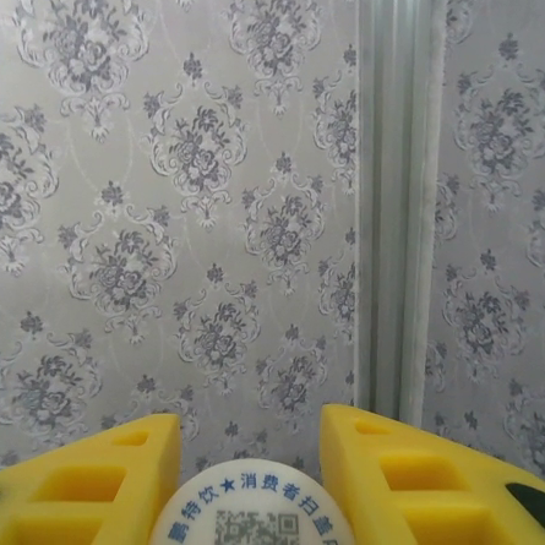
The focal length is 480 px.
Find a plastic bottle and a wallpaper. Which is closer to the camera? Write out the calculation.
Plastic bottle: pixel (251, 511), depth ~ 6.8 cm
Wallpaper: pixel (94, 202), depth ~ 27.1 cm
Comparison: 6.8 < 27.1
Closer: plastic bottle
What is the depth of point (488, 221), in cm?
30.4
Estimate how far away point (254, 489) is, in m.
0.071
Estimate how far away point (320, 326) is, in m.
0.378
